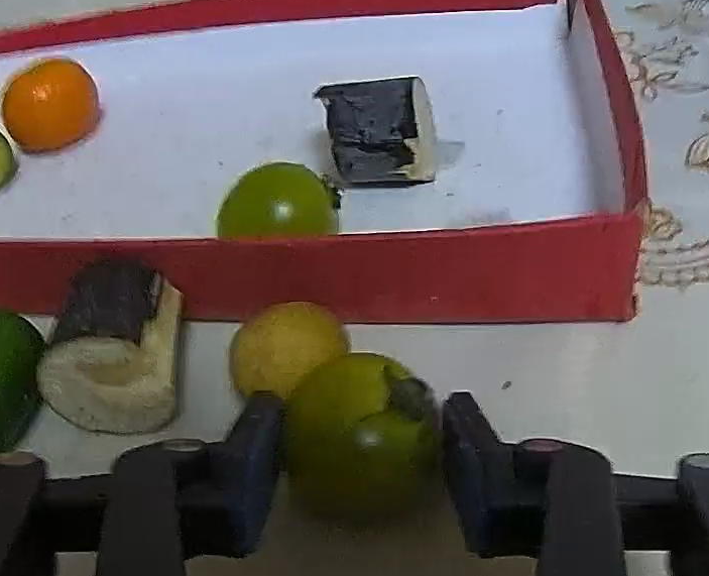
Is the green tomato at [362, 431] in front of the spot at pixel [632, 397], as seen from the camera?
Yep.
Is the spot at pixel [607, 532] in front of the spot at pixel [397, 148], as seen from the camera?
Yep.
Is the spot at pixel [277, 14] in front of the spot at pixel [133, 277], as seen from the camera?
Nope.
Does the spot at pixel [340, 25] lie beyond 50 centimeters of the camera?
Nope.
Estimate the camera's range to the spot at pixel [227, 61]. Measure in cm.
35.0 centimeters.
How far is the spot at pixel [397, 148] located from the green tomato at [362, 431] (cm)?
12.9 centimeters.
